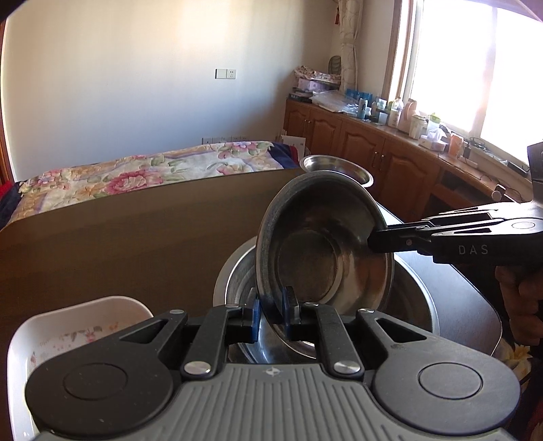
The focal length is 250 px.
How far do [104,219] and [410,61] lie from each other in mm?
2121

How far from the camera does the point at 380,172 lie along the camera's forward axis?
4.552ft

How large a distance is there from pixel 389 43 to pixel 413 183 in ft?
3.92

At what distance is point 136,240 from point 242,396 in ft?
0.93

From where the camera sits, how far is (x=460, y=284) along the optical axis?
0.29 m

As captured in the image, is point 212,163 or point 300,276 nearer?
point 300,276

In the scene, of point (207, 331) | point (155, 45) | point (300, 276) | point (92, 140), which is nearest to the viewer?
point (207, 331)

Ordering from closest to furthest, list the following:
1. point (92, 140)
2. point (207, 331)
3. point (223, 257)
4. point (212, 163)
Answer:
point (207, 331) < point (223, 257) < point (212, 163) < point (92, 140)

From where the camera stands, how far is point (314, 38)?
1784 mm

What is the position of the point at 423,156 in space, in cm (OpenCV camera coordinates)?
(77.8, -41.2, 110.3)

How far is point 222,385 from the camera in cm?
5.2

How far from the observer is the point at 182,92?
165.5 centimetres

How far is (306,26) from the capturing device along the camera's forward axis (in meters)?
1.68

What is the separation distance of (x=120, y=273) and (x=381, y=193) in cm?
146.3

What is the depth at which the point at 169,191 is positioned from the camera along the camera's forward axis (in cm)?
37.8

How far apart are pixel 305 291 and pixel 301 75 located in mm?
2189

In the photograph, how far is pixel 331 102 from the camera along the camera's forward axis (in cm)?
166.2

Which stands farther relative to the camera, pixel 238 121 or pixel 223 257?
pixel 238 121

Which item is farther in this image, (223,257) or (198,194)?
(198,194)

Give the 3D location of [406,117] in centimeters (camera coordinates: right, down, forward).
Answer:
(84.5, -74.7, 131.9)

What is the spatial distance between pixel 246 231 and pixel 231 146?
1133 mm

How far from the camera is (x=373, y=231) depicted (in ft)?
0.63

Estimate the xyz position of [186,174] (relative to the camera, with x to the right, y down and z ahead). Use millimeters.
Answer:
(-391, -272, 1061)
